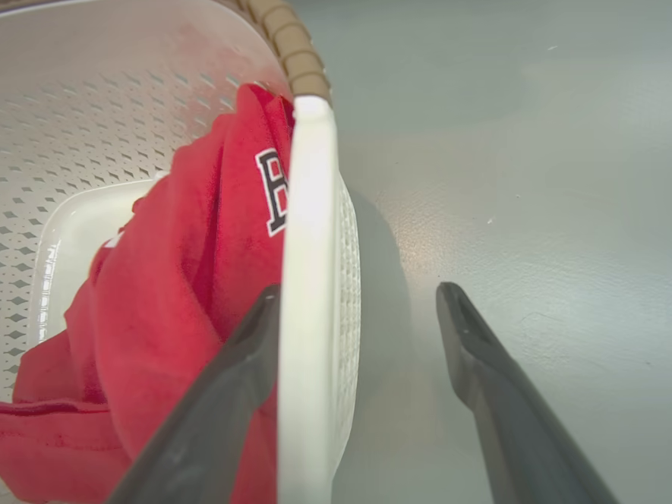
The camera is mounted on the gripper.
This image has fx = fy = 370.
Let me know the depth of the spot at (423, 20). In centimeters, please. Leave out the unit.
28.8

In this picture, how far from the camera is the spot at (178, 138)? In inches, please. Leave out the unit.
9.7

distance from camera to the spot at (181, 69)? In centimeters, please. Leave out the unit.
20.2

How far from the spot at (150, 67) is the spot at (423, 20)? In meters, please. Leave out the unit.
0.196

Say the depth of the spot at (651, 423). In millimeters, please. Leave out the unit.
169

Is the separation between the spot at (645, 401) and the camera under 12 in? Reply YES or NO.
YES

